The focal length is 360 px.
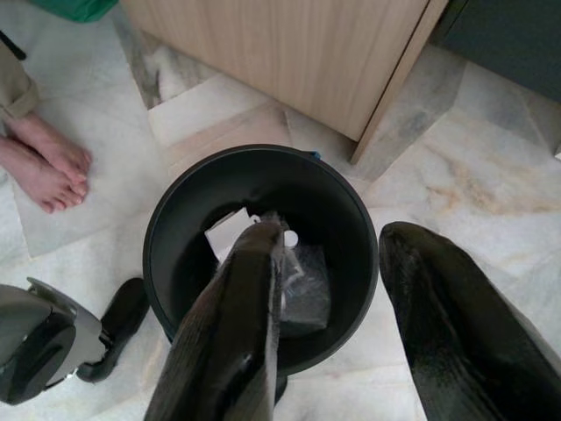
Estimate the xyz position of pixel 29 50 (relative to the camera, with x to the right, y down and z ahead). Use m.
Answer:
(-0.607, -0.388, 0.880)

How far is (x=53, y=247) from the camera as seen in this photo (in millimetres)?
723

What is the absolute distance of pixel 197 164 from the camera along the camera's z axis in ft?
1.533

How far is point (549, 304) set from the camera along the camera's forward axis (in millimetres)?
712

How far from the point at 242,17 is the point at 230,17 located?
0.088ft

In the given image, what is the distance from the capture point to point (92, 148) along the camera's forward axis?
0.791 meters

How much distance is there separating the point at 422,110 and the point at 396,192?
0.220 meters

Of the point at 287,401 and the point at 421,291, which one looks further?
the point at 287,401

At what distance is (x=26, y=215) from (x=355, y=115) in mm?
692

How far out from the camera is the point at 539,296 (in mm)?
716

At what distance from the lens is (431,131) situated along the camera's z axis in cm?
81.5

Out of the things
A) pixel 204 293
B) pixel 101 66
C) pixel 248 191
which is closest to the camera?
pixel 204 293

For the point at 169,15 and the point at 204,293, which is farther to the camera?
the point at 169,15

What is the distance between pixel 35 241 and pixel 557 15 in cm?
96.0

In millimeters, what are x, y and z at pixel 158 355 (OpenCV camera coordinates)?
(-218, 273, 659)

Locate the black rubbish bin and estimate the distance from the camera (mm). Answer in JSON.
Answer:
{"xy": [347, 197], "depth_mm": 493}

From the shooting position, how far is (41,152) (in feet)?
2.376

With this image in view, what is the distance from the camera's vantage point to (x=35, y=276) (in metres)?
0.706
